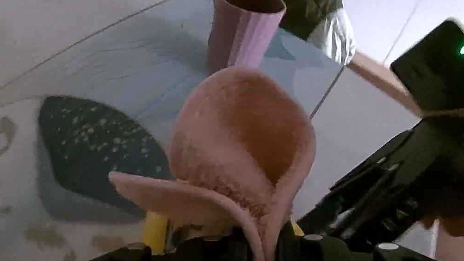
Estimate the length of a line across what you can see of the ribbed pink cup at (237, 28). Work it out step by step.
Real size ≈ 7.1 cm
Endpoints: (212, 26), (276, 32)
Apparent size = sqrt((276 - 212)^2 + (32 - 26)^2) = 64 px
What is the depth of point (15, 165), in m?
0.250
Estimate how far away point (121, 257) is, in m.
0.083
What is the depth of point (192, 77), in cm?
39.9
